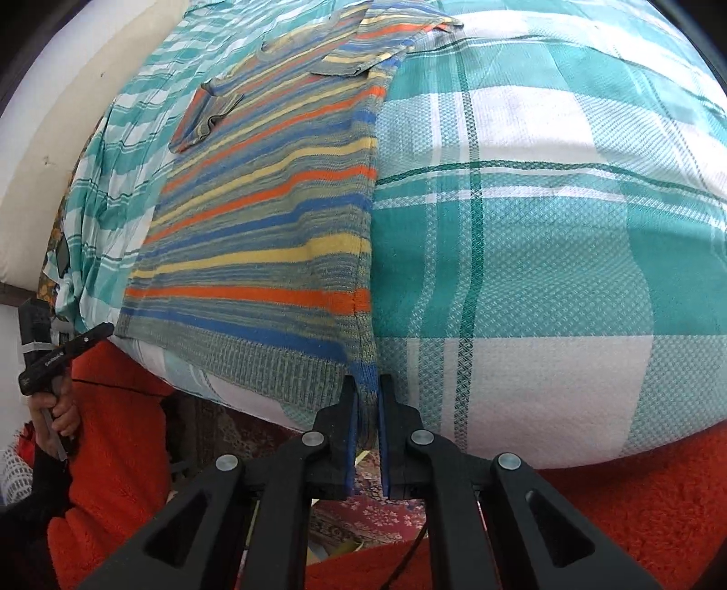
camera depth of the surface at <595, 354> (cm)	8.0
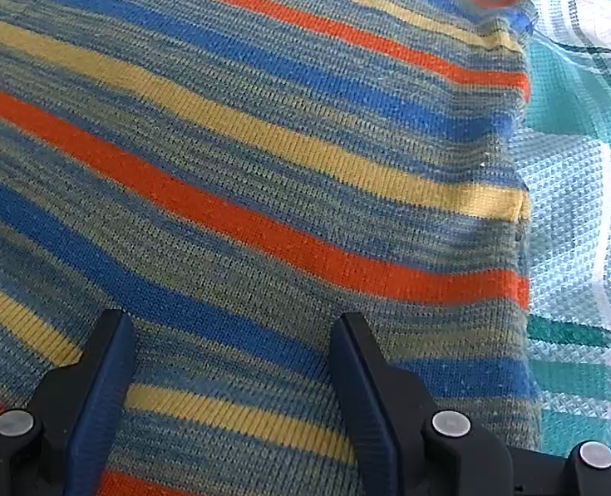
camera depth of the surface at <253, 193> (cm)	12.6
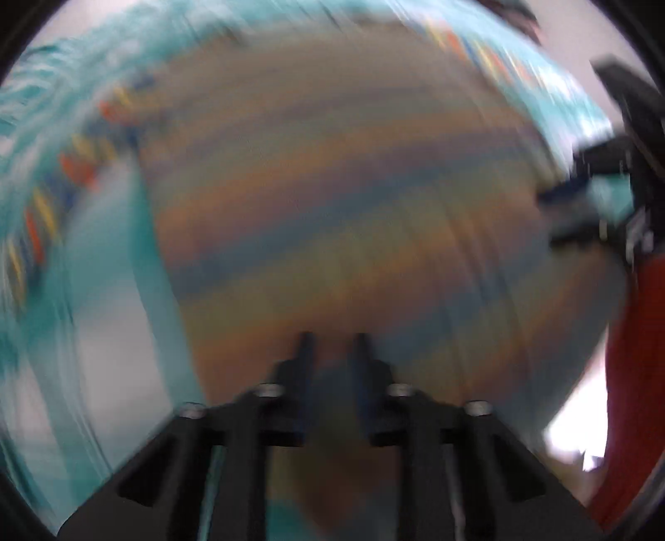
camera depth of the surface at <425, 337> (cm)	12.5
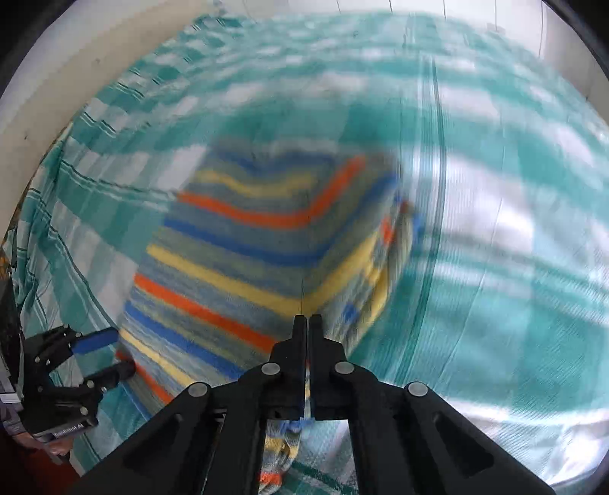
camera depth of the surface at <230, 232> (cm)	17.4
